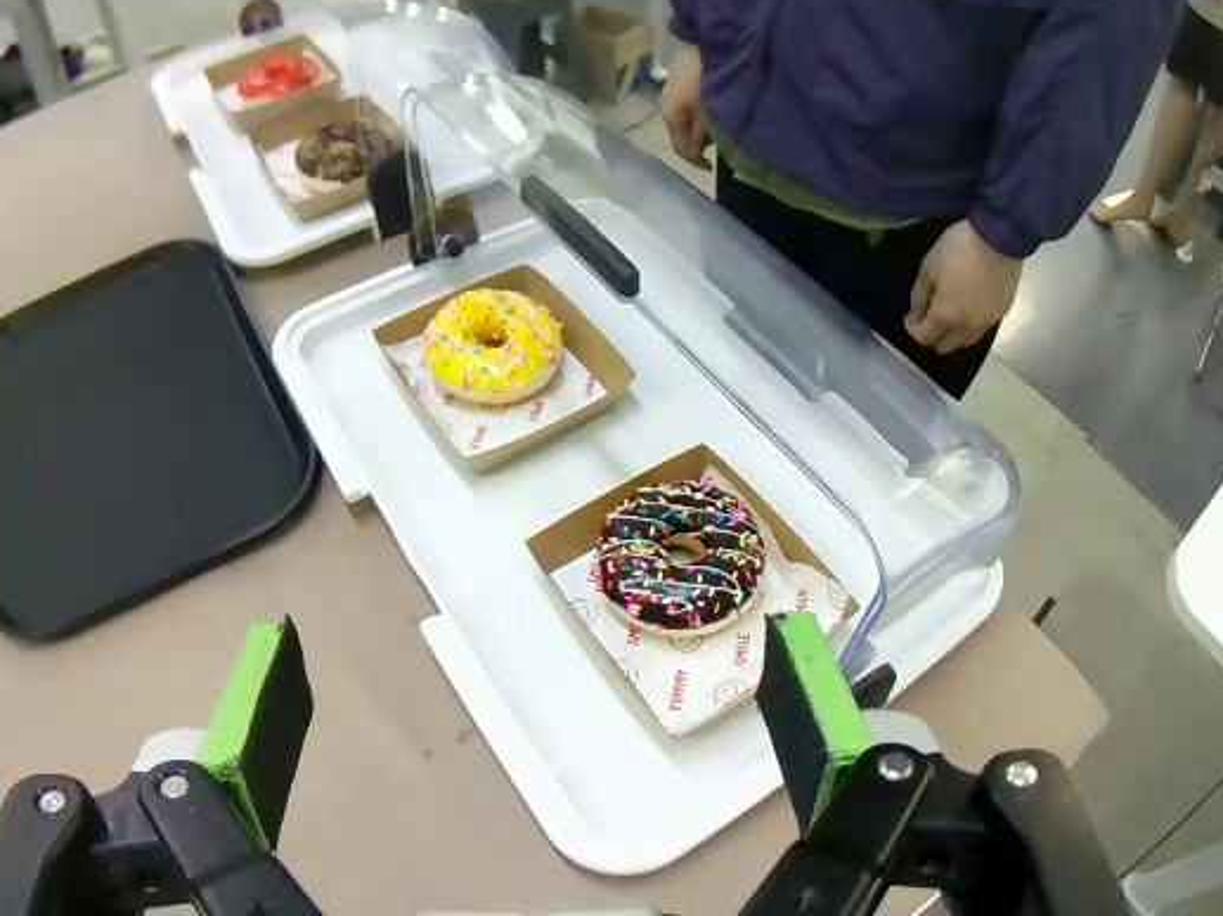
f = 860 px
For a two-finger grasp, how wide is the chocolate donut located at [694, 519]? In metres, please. I'd estimate 0.095 metres.
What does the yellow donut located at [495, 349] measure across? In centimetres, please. I'd estimate 9.1 centimetres.
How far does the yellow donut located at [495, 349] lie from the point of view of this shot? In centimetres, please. Its depth is about 58.1 centimetres.
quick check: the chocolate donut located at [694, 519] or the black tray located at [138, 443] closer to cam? The chocolate donut is closer.
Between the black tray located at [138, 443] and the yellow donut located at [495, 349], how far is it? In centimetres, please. They're about 27.4 centimetres apart.
